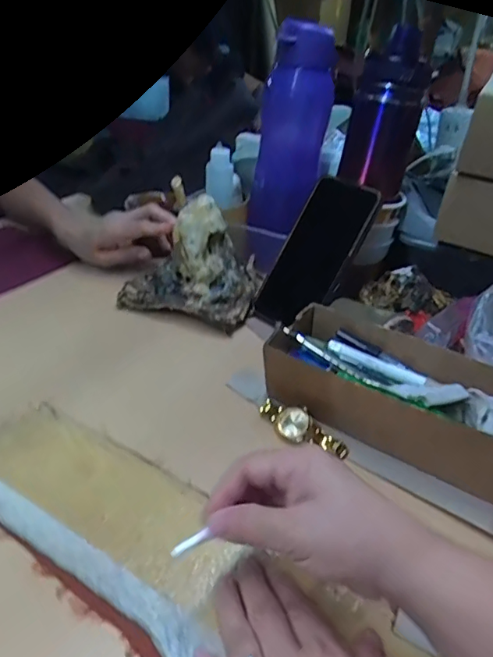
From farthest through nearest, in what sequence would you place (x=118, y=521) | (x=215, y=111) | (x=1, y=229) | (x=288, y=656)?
1. (x=215, y=111)
2. (x=1, y=229)
3. (x=118, y=521)
4. (x=288, y=656)

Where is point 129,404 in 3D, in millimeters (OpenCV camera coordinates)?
(-130, 84, 582)

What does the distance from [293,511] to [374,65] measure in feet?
1.55

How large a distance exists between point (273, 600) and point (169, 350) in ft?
1.09

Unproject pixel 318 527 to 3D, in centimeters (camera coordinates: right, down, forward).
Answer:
(3.5, 9.6, 25.4)

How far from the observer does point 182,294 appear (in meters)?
0.57

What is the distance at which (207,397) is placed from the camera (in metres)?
0.58

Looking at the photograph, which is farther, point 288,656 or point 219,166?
point 219,166

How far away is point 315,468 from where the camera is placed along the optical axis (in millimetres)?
271

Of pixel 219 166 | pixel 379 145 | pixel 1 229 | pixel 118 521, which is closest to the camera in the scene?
pixel 118 521

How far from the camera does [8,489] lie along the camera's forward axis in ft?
1.18

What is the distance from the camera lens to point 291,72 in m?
0.55

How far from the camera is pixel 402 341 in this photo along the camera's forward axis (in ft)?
1.48

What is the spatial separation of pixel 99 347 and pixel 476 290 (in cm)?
41.3

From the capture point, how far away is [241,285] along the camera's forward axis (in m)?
0.59

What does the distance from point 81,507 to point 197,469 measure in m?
0.23

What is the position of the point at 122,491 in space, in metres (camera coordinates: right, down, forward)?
(-0.087, 0.114, 0.369)

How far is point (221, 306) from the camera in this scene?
0.57 meters

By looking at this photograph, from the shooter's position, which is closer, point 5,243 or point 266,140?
point 266,140

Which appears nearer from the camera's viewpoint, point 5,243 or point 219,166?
point 219,166

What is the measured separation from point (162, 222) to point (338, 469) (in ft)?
1.33

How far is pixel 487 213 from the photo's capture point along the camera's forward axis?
21.31 inches

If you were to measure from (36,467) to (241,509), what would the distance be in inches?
7.06
